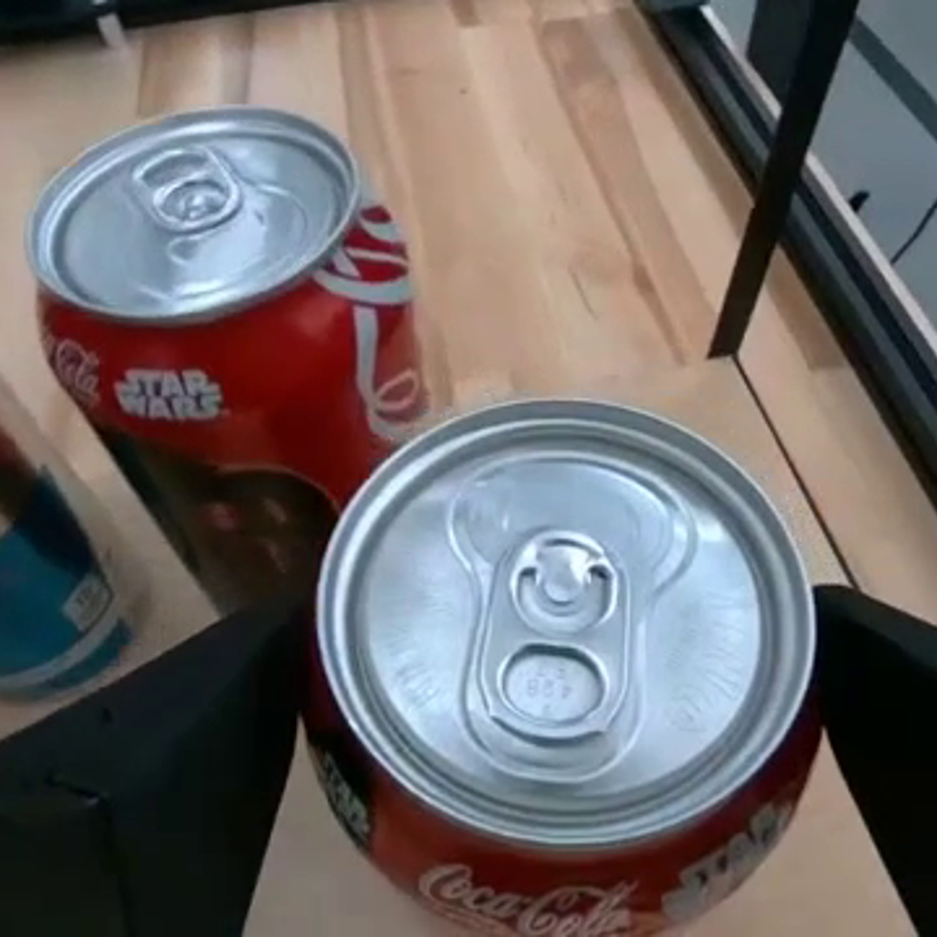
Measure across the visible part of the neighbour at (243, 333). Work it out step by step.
Real size ≈ 6.1 cm
Edge pixels: (100, 434), (397, 226)
Size in the image = sqrt((397 - 100)^2 + (434 - 226)^2) = 363 px
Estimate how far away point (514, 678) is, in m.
0.091
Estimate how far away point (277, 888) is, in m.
0.192
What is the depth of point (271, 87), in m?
0.467
